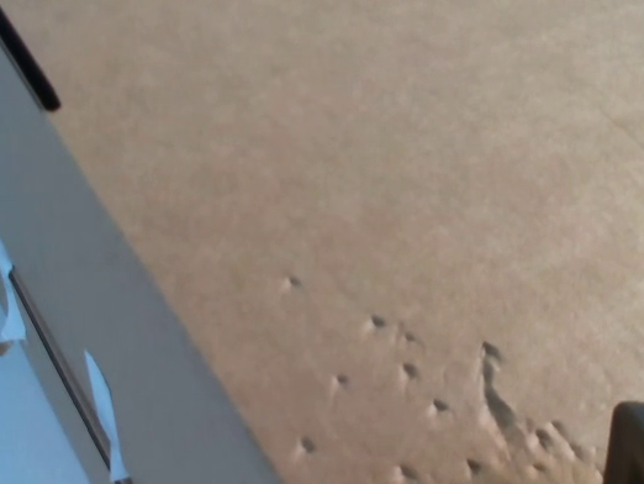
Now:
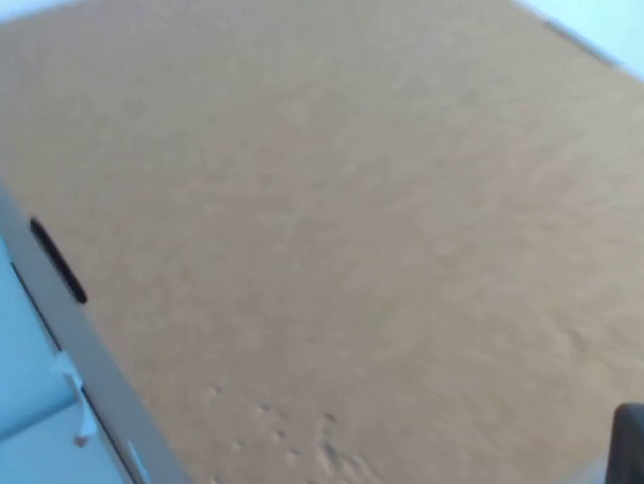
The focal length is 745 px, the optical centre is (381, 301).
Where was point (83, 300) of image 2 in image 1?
[53, 107]
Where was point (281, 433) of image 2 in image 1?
[413, 369]
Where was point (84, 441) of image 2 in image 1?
[3, 348]
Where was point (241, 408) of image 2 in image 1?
[339, 316]
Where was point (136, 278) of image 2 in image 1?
[147, 80]
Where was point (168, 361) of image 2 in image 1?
[206, 221]
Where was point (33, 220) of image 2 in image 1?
out of view
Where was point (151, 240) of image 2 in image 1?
[172, 26]
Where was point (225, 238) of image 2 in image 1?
[294, 43]
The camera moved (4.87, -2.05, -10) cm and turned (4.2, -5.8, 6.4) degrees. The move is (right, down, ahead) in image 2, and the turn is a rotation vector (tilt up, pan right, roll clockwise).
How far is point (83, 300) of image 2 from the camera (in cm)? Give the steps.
In image 1: (53, 107)
Lens distortion: small
Corrected for the turn = (53, 107) rotated by (-4.2, 5.8, -6.4) degrees = (128, 202)
Parallax in y = 202 − 300 = -98 px
Pixels from centre = 202 − 301 = -99 px
Depth = (focal length × move down − pixels from centre × move ahead) / parallax = (745 × (-2.05) − (-99) × (-10)) / (-98) = (-1527.25 − 990) / (-98) = -2517.25 / (-98) = 25.7 cm
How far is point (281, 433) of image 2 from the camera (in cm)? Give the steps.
In image 1: (413, 369)
Lens distortion: small
Corrected for the turn = (413, 369) rotated by (-4.2, 5.8, -6.4) degrees = (500, 417)
Parallax in x = 500 − 281 = 219 px
Pixels from centre = 500 − 381 = 119 px
Depth = (focal length × move right − pixels from centre × move ahead) / parallax = (745 × 4.87 − 119 × (-10)) / 219 = (3628.15 − (-1190)) / 219 = 4818.15 / 219 = 22.0 cm
